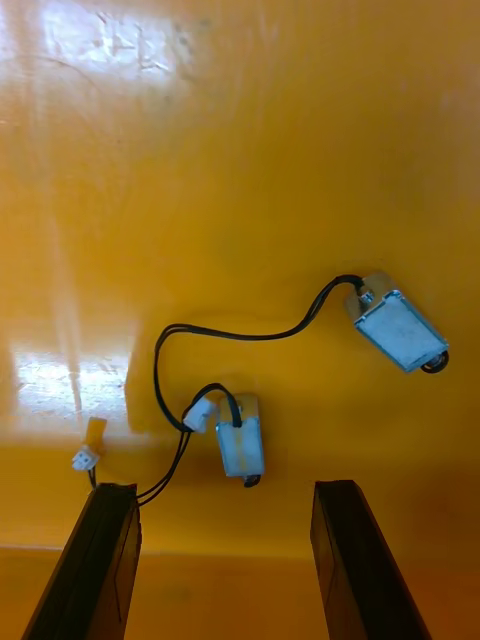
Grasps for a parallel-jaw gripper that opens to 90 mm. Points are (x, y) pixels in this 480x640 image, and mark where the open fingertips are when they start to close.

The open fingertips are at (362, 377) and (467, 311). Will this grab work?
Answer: Yes

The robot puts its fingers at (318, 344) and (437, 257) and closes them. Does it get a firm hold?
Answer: Yes

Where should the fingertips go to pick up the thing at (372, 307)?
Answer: [[337, 368], [460, 274]]

